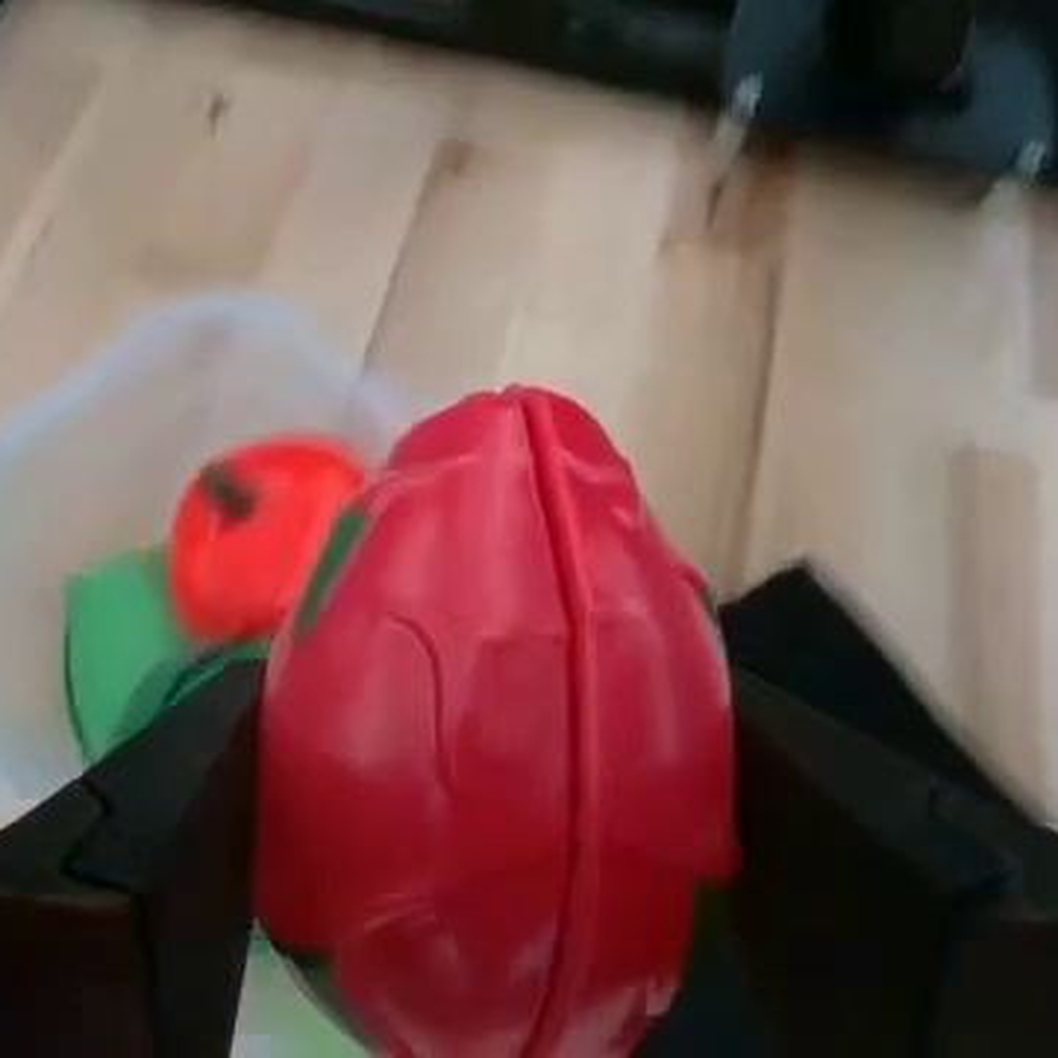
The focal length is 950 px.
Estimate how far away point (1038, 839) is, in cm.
6.6
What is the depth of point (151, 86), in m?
0.38
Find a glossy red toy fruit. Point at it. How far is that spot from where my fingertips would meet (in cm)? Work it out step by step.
Where the fingertips would meet: pixel (498, 696), depth ≈ 10.9 cm
Glossy red toy fruit: pixel (501, 836), depth ≈ 7.6 cm
Ahead = object depth - fingertip depth = 7.6 - 10.9 = -3.3 cm
Right of the fingertips ≈ -0.3 cm
Down from the fingertips ≈ 0.6 cm
Total distance = sqrt(ahead^2 + right^2 + down^2) = sqrt((-3.3)^2 + (-0.3)^2 + 0.6^2) = 3.4 cm
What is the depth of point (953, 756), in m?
0.26
